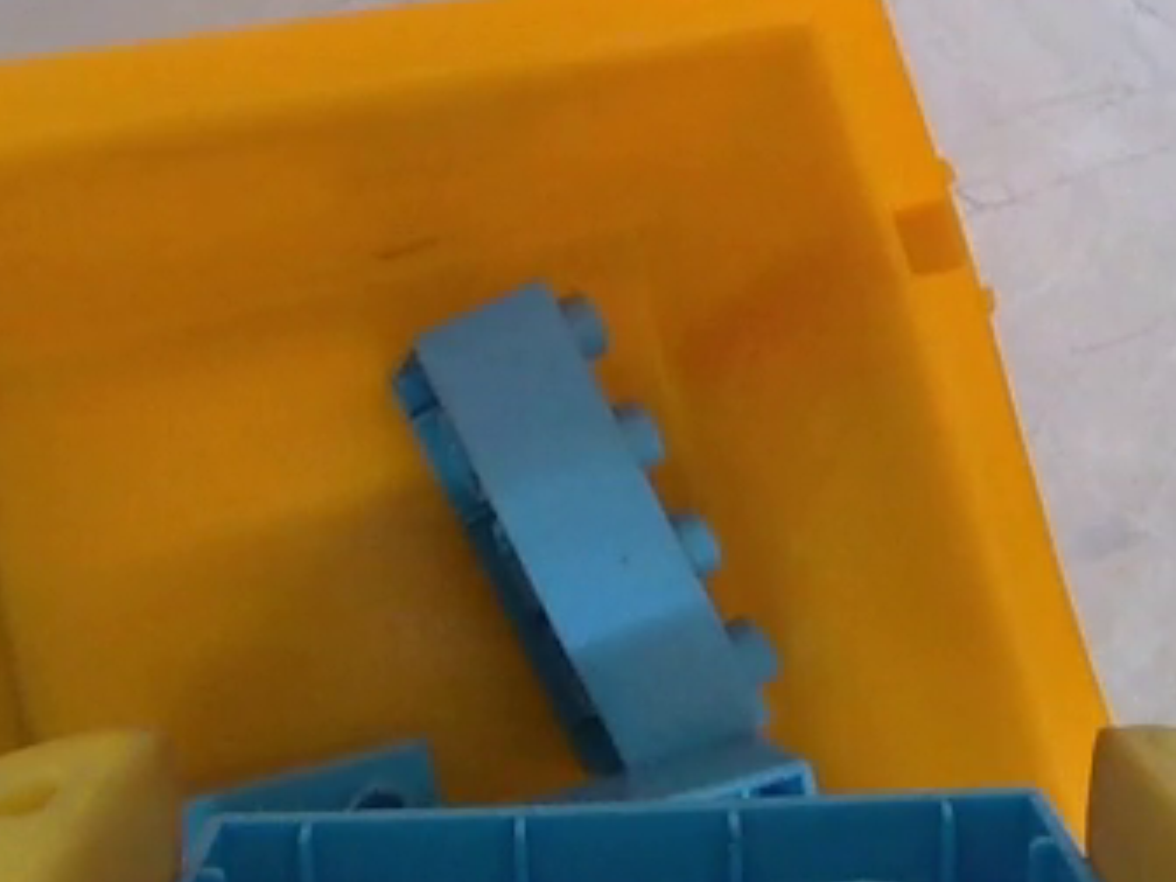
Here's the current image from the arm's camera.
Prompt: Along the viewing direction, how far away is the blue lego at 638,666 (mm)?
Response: Roughly 167 mm from the viewpoint.

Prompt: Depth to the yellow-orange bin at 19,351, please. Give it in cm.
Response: Looks like 17.5 cm.

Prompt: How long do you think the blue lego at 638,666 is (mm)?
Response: Maybe 60 mm.

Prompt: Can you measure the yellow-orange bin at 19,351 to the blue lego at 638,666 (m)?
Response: Around 0.088 m, point to point.

